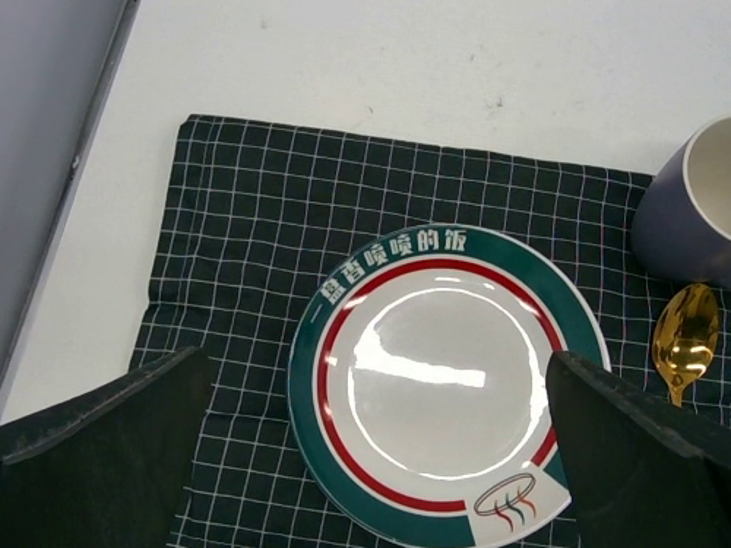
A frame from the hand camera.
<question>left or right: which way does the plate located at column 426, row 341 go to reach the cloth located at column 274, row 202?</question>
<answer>Left.</answer>
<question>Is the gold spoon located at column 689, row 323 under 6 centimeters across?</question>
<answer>Yes.</answer>
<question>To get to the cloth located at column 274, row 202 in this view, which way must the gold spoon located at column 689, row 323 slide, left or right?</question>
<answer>Left.</answer>
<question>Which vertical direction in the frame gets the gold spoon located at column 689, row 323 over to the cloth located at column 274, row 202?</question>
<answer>Up.</answer>
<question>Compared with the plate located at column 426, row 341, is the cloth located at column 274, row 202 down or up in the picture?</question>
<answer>Up.</answer>
